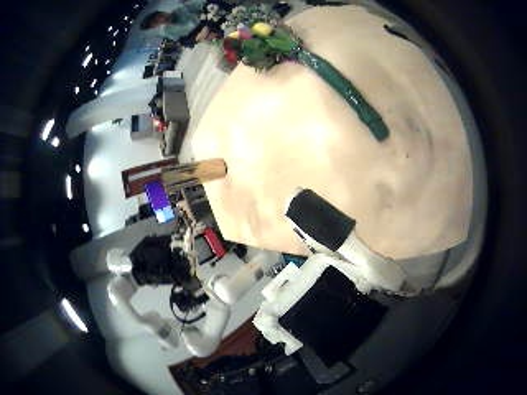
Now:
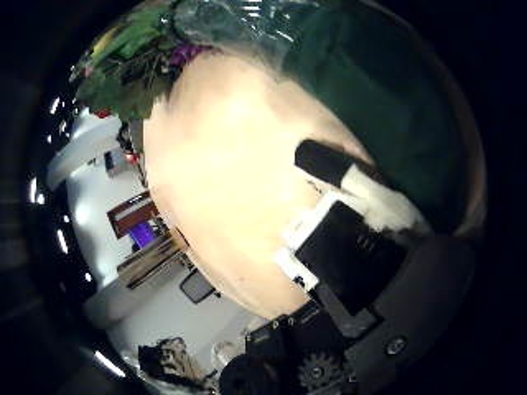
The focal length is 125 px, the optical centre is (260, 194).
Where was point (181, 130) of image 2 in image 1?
[274, 85]
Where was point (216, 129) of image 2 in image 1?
[295, 86]
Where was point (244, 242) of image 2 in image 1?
[294, 130]
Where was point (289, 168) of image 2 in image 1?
[317, 97]
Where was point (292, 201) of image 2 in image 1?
[317, 105]
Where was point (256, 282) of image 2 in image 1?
[289, 167]
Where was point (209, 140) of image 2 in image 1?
[291, 89]
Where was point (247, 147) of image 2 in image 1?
[306, 91]
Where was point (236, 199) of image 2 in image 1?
[297, 109]
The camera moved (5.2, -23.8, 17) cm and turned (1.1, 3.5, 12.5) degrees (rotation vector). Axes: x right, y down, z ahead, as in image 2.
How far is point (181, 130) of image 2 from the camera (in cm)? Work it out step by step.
Same point in image 1: (274, 85)
Lens distortion: too large to triangulate
Depth ≈ 13.0 cm
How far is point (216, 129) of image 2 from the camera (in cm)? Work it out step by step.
Same point in image 1: (295, 86)
Lens distortion: too large to triangulate
Depth ≈ 9.8 cm
